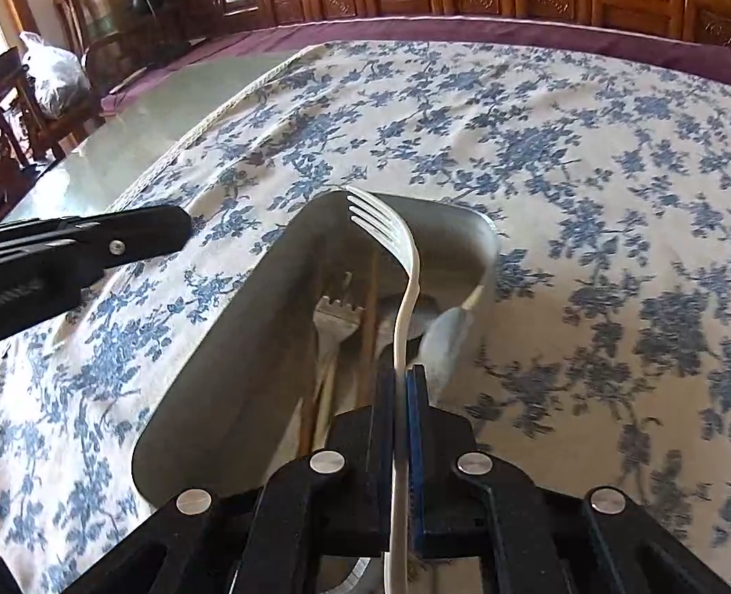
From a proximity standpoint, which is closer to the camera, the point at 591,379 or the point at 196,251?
the point at 591,379

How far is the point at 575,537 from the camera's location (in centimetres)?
6.2

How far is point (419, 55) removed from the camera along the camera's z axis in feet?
1.754

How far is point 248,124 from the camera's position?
0.488m

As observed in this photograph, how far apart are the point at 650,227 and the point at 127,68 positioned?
182.7 cm

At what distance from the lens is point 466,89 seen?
1.431 ft

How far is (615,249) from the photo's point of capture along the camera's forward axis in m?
0.252

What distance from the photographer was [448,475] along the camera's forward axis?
79 mm

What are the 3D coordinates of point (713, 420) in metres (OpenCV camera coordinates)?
(0.185, 0.070, 0.166)

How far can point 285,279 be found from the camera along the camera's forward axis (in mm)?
256

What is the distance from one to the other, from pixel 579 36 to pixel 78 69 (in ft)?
5.958

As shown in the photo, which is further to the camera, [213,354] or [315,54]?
[315,54]

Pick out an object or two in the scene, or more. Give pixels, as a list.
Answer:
- fork [404,305]

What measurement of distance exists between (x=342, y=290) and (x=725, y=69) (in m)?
1.032

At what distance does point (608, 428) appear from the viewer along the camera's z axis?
0.185 metres

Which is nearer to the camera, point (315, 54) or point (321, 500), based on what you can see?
point (321, 500)

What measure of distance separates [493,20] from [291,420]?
114.2 cm

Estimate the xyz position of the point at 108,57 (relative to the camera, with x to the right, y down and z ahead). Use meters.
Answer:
(-1.051, -0.923, 1.270)
